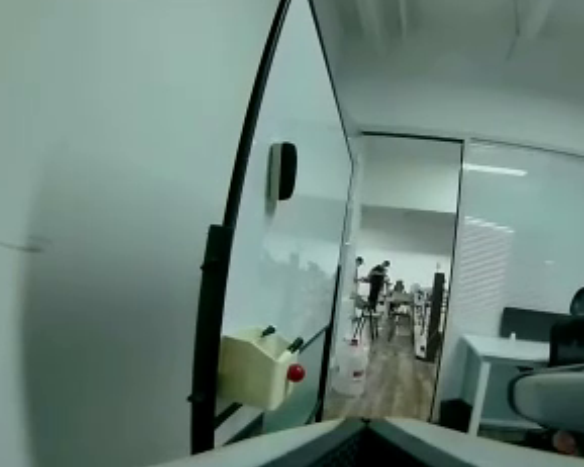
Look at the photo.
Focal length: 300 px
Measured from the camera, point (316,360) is 4.7ft away.
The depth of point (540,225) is 6.3ft.
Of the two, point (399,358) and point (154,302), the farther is point (399,358).
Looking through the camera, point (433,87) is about 8.0ft away.
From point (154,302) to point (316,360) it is 2.6ft.
